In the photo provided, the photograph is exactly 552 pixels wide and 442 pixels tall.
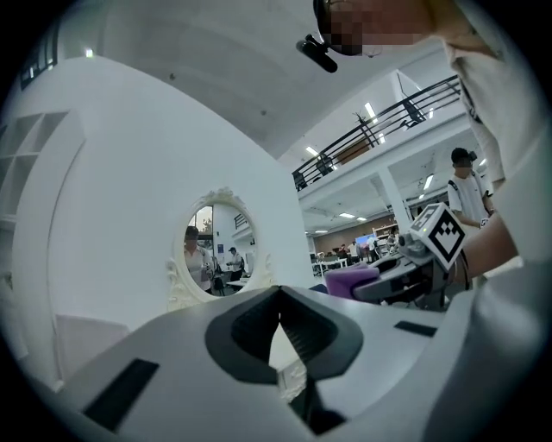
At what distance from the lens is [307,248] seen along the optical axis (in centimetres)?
119.9

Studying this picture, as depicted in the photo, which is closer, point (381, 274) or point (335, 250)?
point (381, 274)

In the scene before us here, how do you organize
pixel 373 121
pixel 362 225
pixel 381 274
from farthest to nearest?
pixel 362 225 > pixel 373 121 > pixel 381 274

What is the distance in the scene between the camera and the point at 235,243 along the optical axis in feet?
2.594

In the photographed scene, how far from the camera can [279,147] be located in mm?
4409

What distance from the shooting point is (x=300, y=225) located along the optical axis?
1.241 metres

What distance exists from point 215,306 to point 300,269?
1.057 meters

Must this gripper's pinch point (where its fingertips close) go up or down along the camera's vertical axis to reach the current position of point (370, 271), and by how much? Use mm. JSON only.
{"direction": "down", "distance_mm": 23}

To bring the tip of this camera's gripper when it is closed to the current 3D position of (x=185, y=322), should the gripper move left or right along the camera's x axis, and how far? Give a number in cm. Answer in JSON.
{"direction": "left", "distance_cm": 5.6}

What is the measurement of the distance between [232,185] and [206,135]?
1.646 feet

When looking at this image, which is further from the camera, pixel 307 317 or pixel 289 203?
pixel 289 203

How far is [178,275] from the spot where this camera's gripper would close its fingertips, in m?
0.646

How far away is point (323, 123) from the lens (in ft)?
11.028

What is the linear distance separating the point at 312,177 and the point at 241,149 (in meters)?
2.977

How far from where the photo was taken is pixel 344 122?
3.201 metres

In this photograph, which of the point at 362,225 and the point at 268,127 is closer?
the point at 268,127

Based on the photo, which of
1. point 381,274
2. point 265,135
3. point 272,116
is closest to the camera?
point 381,274

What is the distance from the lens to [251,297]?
88 millimetres

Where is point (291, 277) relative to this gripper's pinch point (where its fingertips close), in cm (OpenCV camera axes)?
(12.0, 37.7, 83.3)

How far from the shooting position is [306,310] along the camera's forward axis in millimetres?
73

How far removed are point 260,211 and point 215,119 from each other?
1.000 m

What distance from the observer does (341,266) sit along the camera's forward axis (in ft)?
18.303

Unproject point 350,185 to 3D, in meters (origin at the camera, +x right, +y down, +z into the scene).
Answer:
(1.650, -0.790, 2.569)

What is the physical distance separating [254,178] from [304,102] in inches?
147.43

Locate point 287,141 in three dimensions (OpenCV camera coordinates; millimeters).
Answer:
(438, -2825, 4160)

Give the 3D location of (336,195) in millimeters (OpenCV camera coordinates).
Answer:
(1600, -668, 3169)

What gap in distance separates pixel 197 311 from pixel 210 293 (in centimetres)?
68.1
